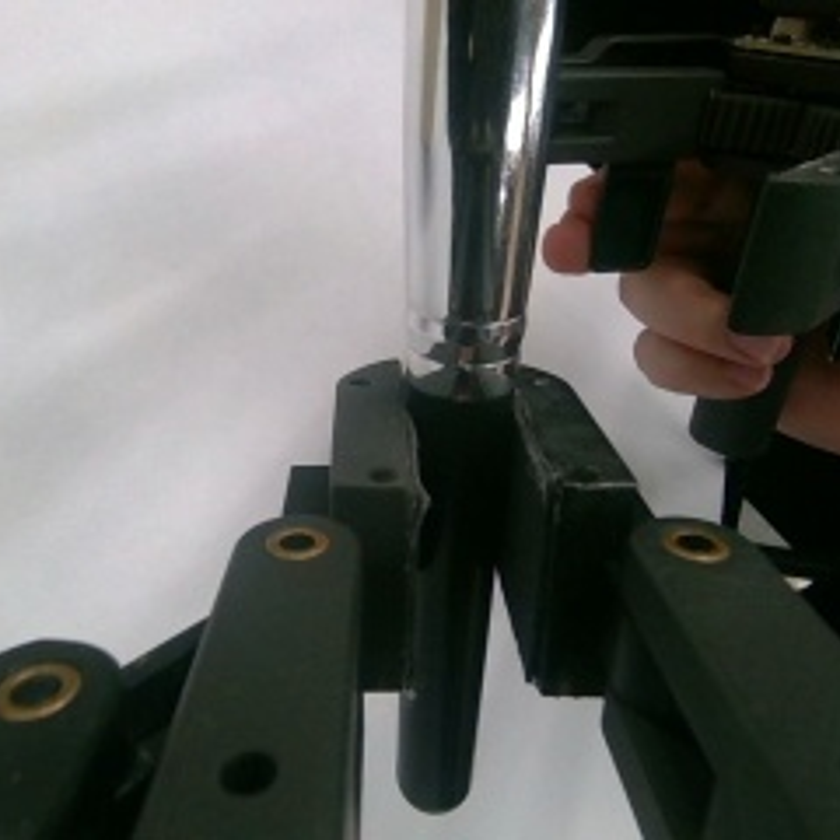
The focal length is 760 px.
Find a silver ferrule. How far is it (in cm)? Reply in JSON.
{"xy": [481, 43], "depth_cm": 7.4}
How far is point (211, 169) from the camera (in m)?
0.270
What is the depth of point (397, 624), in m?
0.082
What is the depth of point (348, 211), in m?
0.303
